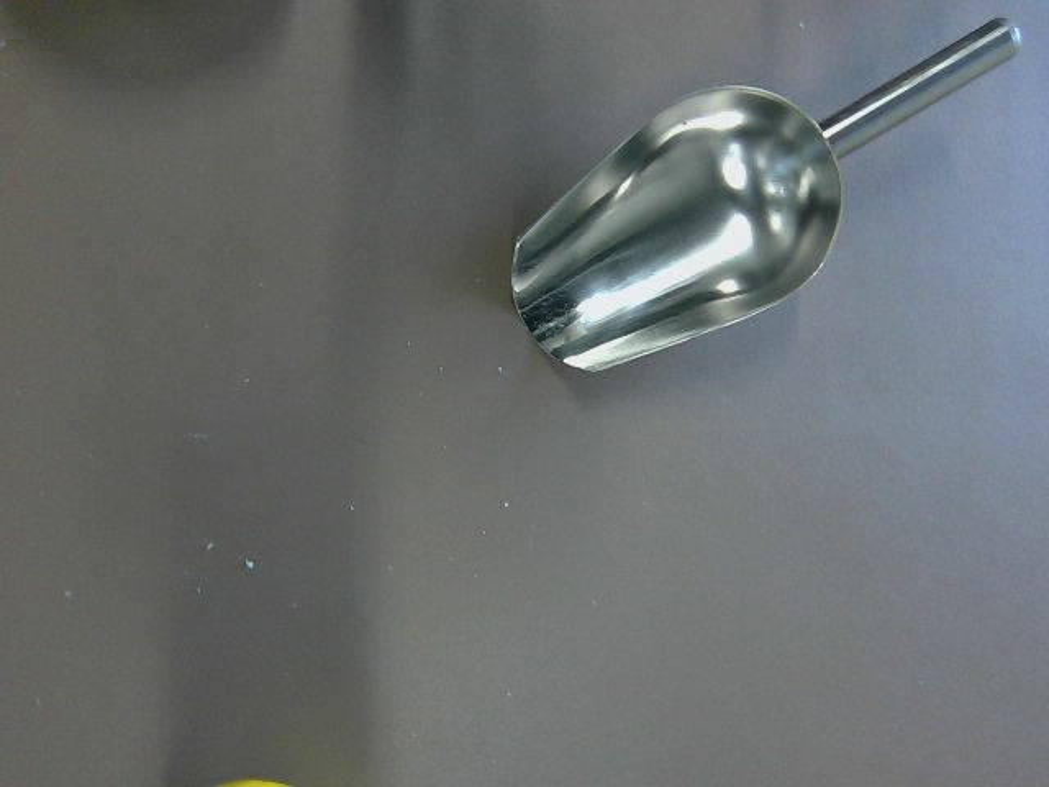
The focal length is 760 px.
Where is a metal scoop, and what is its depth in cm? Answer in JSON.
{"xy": [687, 215], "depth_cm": 33.5}
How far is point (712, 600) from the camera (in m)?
0.36
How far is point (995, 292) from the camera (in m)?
0.37
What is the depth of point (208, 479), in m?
0.34
